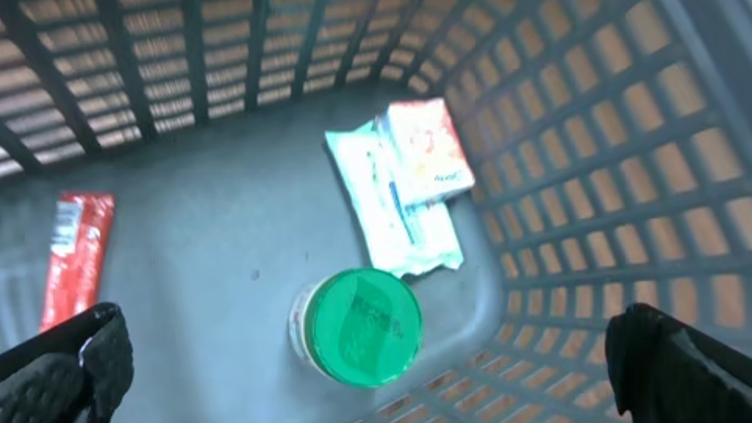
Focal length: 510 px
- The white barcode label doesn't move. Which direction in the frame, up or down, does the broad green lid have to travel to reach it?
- Up
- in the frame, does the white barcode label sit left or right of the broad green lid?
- Left
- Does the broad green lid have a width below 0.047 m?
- Nope
